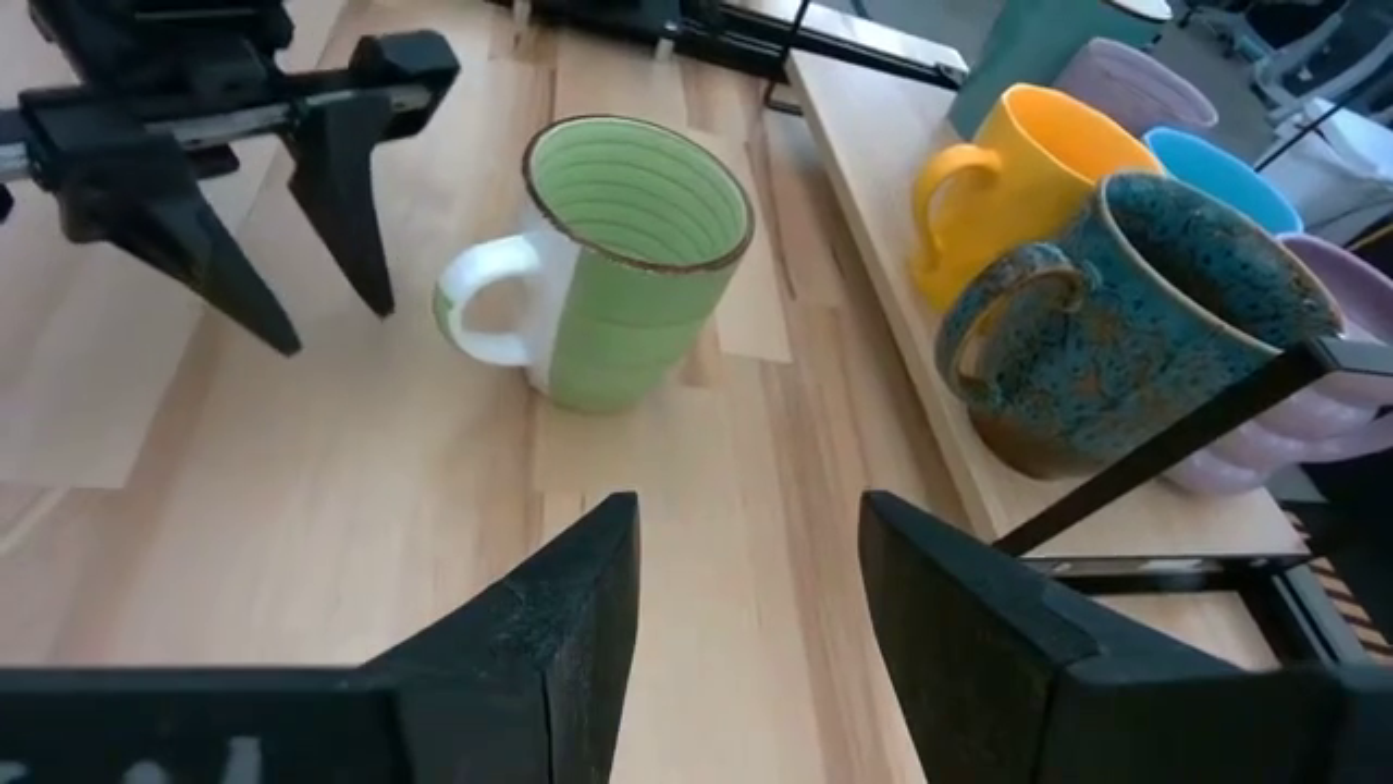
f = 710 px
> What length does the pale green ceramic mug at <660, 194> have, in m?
Looks like 0.114 metres.
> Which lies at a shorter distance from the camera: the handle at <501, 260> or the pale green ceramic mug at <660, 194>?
The handle, by the look of it.
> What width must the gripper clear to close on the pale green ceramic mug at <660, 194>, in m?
Roughly 0.079 metres.
